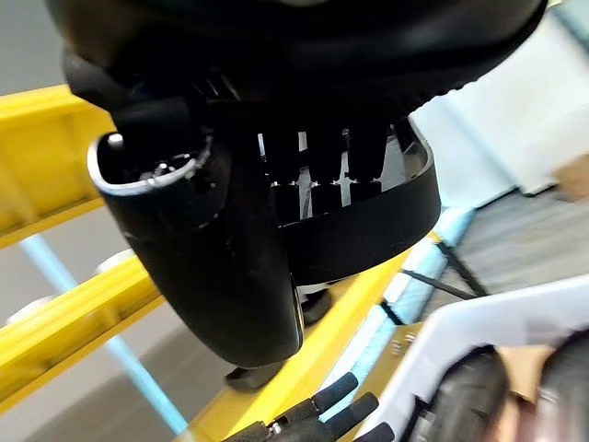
What's the distance from my viewpoint to the point at 254,330?
A. 8.1 cm
B. 11.4 cm
C. 5.8 cm
Answer: A
In terms of distance to the camera, which is greater: the point at 400,170 or the point at 253,257?
A. the point at 253,257
B. the point at 400,170
Answer: B
Camera-to-point at 386,193 range?
A. 9.4 cm
B. 5.5 cm
C. 16.2 cm
Answer: A
